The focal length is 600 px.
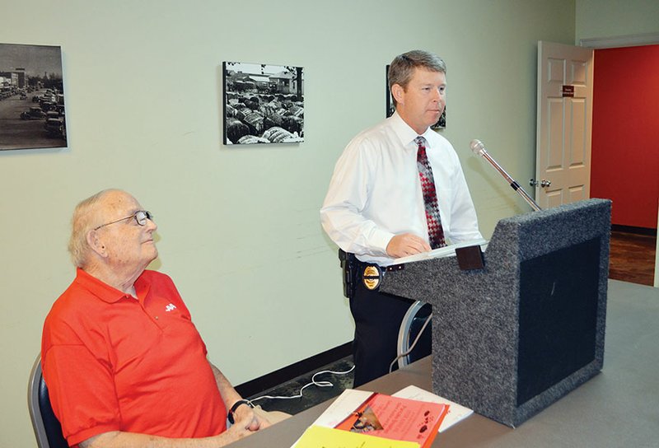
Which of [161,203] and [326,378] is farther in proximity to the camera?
[326,378]

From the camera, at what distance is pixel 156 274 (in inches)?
68.8

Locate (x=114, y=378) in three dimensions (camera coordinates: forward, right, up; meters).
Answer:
(1.45, -0.52, -0.38)

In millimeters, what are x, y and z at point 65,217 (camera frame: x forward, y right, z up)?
(2504, -1107, 29)

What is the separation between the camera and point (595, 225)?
1.30 m

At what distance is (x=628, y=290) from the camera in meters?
1.98

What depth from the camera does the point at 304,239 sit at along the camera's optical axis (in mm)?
3445

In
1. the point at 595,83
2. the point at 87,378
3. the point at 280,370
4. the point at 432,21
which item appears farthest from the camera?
the point at 595,83

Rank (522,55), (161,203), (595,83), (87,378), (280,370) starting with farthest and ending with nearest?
(595,83) > (522,55) > (280,370) > (161,203) > (87,378)

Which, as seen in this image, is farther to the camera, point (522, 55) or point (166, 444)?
point (522, 55)

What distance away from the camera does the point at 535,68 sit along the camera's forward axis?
507 cm

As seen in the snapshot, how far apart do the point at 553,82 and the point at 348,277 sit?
366 centimetres

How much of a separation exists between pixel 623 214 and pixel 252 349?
6.18 meters

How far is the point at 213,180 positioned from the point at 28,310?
102 centimetres

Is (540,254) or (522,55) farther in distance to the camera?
(522,55)

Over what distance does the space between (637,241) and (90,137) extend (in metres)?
6.75

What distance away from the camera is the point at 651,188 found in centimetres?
735

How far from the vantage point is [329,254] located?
11.8 ft

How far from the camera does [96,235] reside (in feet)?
5.13

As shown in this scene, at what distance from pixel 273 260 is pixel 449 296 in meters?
2.21

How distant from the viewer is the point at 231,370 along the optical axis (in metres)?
3.17

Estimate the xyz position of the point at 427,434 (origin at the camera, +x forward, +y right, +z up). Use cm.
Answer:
(109, 18, -38)

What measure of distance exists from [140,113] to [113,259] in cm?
129
